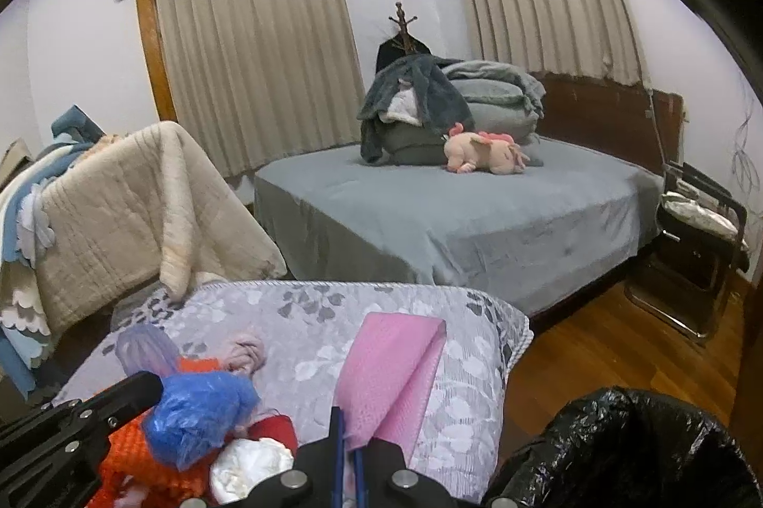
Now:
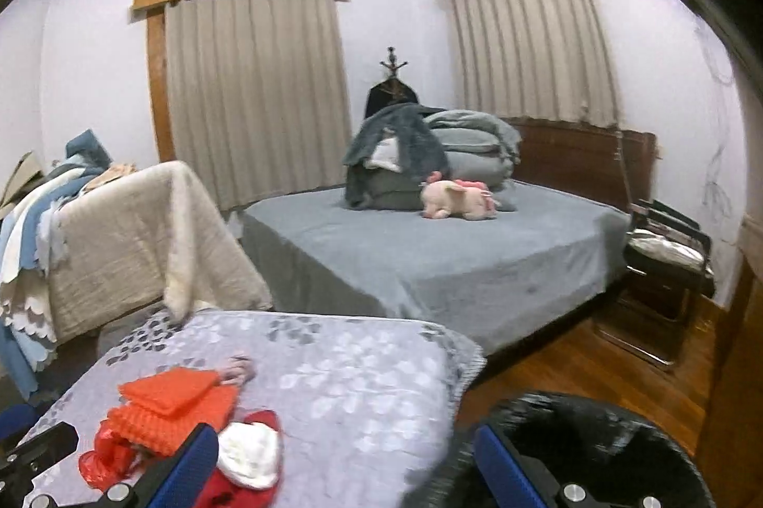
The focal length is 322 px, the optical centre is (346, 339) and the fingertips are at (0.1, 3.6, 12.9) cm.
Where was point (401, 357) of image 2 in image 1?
[444, 337]
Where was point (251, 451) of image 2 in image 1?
[255, 481]
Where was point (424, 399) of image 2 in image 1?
[479, 393]
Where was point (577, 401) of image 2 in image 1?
[653, 400]
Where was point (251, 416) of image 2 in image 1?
[258, 426]
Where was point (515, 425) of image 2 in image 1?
[592, 434]
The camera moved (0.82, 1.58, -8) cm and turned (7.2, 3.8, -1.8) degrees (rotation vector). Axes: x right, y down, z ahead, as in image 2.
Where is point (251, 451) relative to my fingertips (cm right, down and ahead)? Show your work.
Match in image 1: (255, 481)
Lens distortion: large, but it has little effect on this depth
With the camera's turn undone = (255, 481) rotated by (-7.2, -3.8, 1.8) degrees = (219, 533)
Parallax in y = 533 − 451 = 82 px
Pixels from centre = 533 − 339 = 194 px
Depth = (focal length × move down − pixels from centre × move ahead) ÷ parallax = (322 × 1.58 − 194 × (-8)) ÷ 82 = (508.76 − (-1552)) ÷ 82 = 2060.76 ÷ 82 = 25.1 cm
Right of the camera ≈ -8.0 cm
Down from the camera ≈ 9.5 cm
From the fingertips = (right, down, depth) − fingertips = (-8.0, 9.5, 25.1) − (0.1, 3.6, 12.9) = (-8.1, 5.9, 12.2) cm
If I closed now, would that point be between the fingertips? no
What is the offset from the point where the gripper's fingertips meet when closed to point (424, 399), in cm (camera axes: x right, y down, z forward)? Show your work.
Match in image 1: (479, 393)
Lens distortion: small
With the camera's turn undone = (479, 393) rotated by (-7.2, -3.8, 1.8) degrees = (456, 438)
Parallax in y = 438 − 399 = 39 px
Pixels from centre = 438 − 339 = 99 px
Depth = (focal length × move down − pixels from centre × move ahead) ÷ parallax = (322 × 1.58 − 99 × (-8)) ÷ 39 = (508.76 − (-792)) ÷ 39 = 1300.76 ÷ 39 = 33.4 cm
Right of the camera ≈ 8.3 cm
Down from the camera ≈ 6.4 cm
From the fingertips = (right, down, depth) − fingertips = (8.3, 6.4, 33.4) − (0.1, 3.6, 12.9) = (8.2, 2.8, 20.5) cm
If I closed now, would that point be between the fingertips? no
